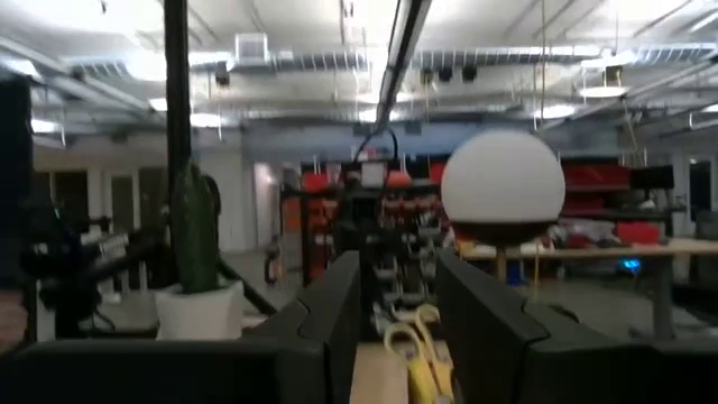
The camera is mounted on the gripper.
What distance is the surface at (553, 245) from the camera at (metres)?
2.48
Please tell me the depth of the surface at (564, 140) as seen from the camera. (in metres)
5.03
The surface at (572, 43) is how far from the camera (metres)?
3.84
